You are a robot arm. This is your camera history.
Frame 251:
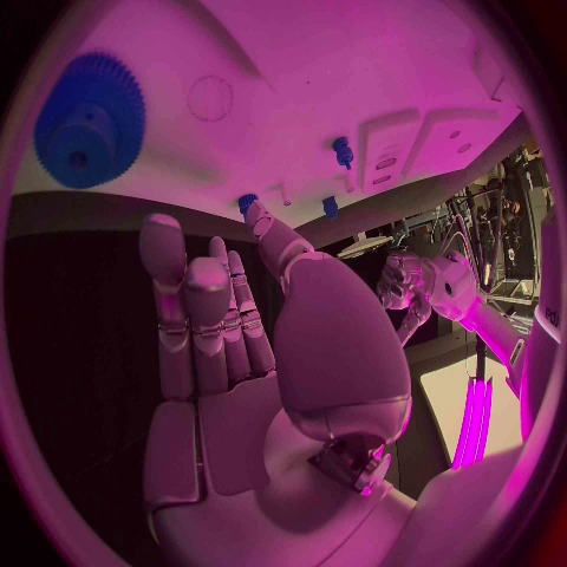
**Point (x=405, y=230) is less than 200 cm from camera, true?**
yes

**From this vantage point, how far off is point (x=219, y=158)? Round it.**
9 cm

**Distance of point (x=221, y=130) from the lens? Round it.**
7 cm

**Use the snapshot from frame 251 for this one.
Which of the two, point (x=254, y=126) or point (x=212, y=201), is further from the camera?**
point (x=212, y=201)

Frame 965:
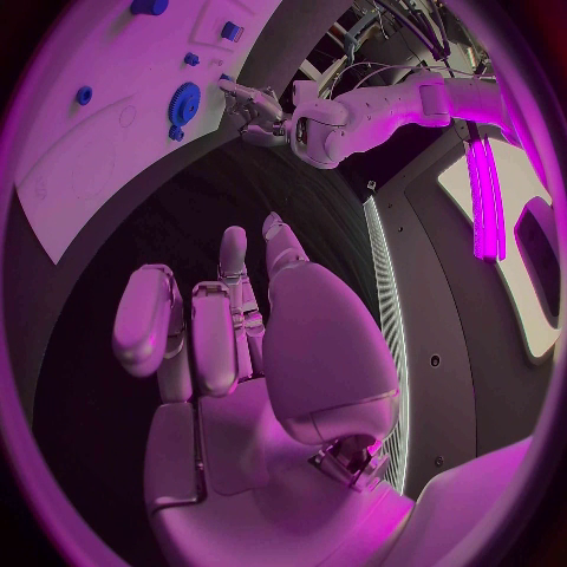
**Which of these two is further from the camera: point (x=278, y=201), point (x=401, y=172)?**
point (x=401, y=172)

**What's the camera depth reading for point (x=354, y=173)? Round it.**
229 cm

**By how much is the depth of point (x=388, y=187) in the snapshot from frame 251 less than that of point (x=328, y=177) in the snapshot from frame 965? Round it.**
167 cm

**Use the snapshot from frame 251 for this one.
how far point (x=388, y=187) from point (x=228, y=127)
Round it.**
24 cm

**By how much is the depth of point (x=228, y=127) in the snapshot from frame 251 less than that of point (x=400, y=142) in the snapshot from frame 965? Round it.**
158 cm

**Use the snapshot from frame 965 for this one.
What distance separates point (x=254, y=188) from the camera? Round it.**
97 cm

